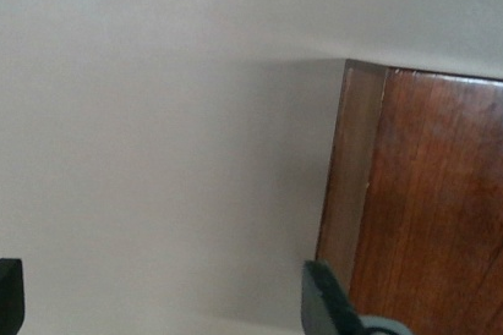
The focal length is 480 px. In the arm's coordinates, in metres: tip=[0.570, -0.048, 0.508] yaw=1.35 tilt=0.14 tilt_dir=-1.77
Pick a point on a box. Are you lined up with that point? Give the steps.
Box: pixel (457, 213)
Where the gripper would land: (237, 117)
Gap right in the picture ≈ 0.215 m
Gap up in the picture ≈ -0.069 m
Picture right, in the arm's axes = (cos(yaw), sin(yaw)) = (cos(1.35), sin(1.35)) = (0.219, 0.976)
Picture up, in the arm's axes = (-sin(yaw), cos(yaw)) = (-0.976, 0.219)
Move = gap right * picture right + gap up * picture up = 0.215 * (0.219, 0.976) + (-0.069) * (-0.976, 0.219) = (0.114, 0.195) m
Target = tip + move = (0.570, -0.048) + (0.114, 0.195) = (0.684, 0.147) m
Length of the move = sqrt(0.114^2 + 0.195^2) = 0.226 m
Lined up (within 0.02 m)? 0.226 >= 0.02, so no
